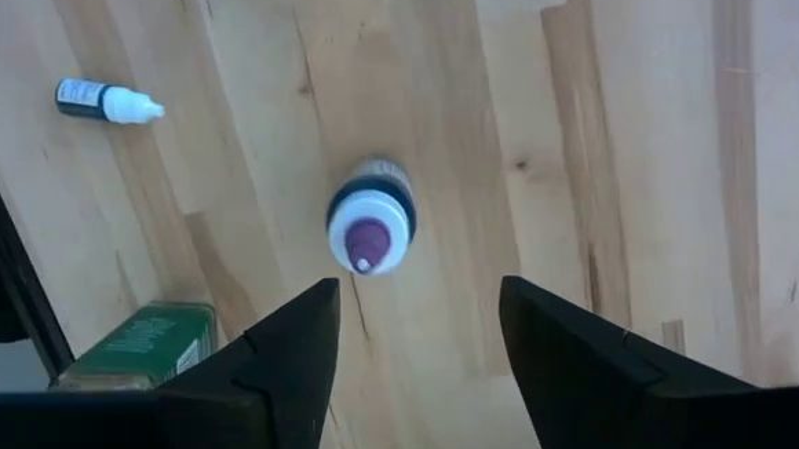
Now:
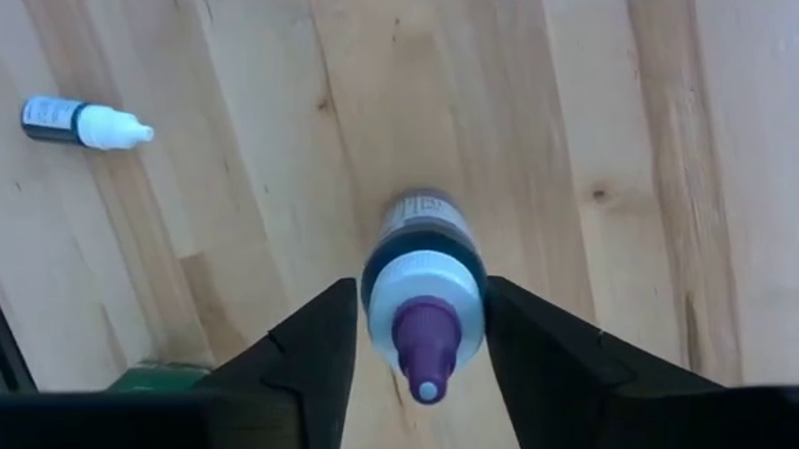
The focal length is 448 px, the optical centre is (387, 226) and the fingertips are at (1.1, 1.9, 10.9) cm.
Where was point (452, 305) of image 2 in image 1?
[387, 225]
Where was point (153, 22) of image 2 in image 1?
[163, 19]
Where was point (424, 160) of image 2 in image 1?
[383, 133]
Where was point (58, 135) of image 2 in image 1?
[85, 111]
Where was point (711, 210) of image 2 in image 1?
[606, 180]
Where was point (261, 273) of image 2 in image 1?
[251, 226]
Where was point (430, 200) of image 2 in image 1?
[386, 163]
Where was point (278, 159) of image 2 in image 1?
[267, 132]
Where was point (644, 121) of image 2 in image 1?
[555, 108]
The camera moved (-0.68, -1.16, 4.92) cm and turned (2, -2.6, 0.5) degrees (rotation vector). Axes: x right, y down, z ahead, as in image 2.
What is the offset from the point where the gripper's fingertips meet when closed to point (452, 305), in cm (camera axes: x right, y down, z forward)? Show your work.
Same point in image 1: (387, 225)
Lens distortion: small
With the camera's turn undone = (387, 225) rotated by (-2, 2.6, -0.5) degrees = (407, 241)
Disparity in y = 241 - 305 = -64 px
Pixels from centre = 241 - 226 = 15 px
Depth = (focal length * move down - pixels from centre * move ahead) / disparity = (448 * (-1.16) - 15 * 4.92) / (-64) = (-519.68 - 73.8) / (-64) = -593.48 / (-64) = 9.3 cm
Right of the camera = (x - centre x) * depth / focal length = (452 - 387) * 9.3 / 448 = 1.3 cm
Down from the camera = (y - centre y) * depth / focal length = (305 - 226) * 9.3 / 448 = 1.6 cm
Offset = (right, down, depth) - fingertips = (1.3, 1.6, 9.3) - (1.1, 1.9, 10.9) = (0.2, -0.3, -1.6) cm
Between the fingers? yes
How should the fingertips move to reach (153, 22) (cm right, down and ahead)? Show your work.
Same point in image 1: (163, 19)
Lens distortion: small
With the camera's turn undone = (163, 19) rotated by (-2, 2.6, -0.5) degrees = (189, 44)
Disparity in x = 189 - 153 = 36 px
Pixels from centre = 189 - 387 = -198 px
Depth = (focal length * move right - pixels from centre * move ahead) / disparity = (448 * (-0.68) - (-198) * 4.92) / 36 = (-304.64 - (-974.16)) / 36 = 669.52 / 36 = 18.6 cm
Right of the camera: about -9.8 cm
Down from the camera: about -8.6 cm
Offset = (right, down, depth) - fingertips = (-9.8, -8.6, 18.6) - (1.1, 1.9, 10.9) = (-10.9, -10.5, 7.7) cm
Between the fingers? no
